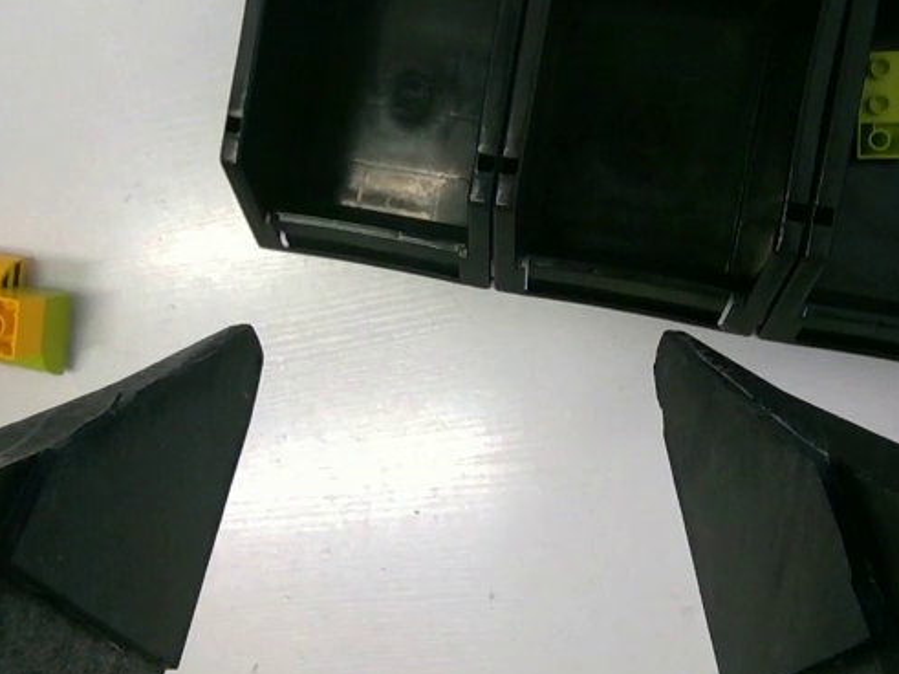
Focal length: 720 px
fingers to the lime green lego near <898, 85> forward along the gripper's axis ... 7.1 inches
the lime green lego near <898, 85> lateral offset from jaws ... 7.4 inches right
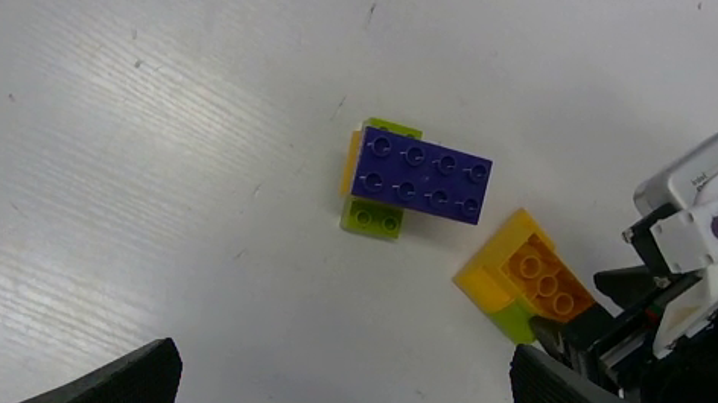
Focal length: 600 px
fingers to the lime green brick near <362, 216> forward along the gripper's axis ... 6.3 inches
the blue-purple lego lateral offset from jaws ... 0.8 inches right
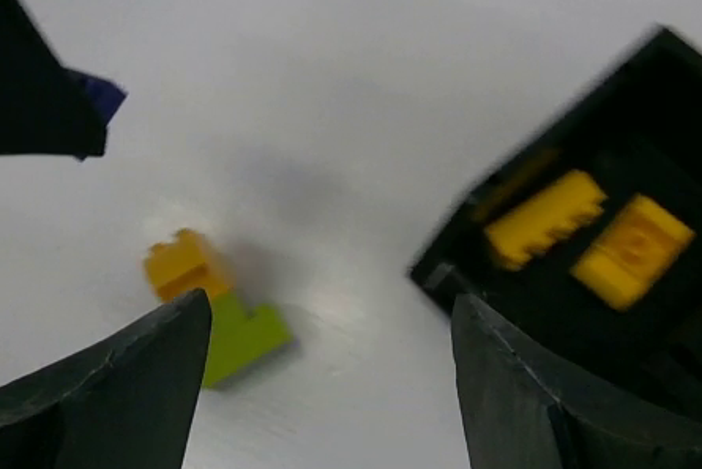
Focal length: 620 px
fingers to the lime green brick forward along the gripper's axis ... 3.5 inches
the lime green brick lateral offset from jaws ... 2.1 inches left
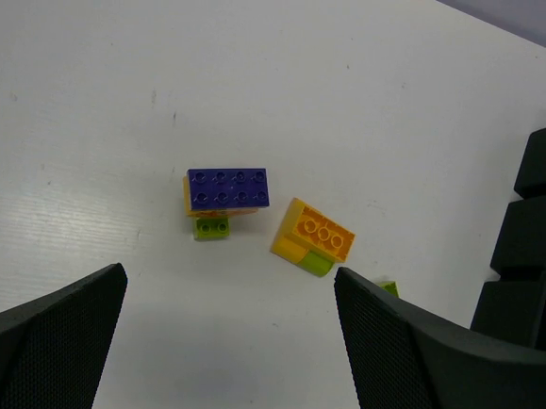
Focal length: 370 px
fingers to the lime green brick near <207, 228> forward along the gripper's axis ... 5.4 inches
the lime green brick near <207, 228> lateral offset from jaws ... 1.1 inches left
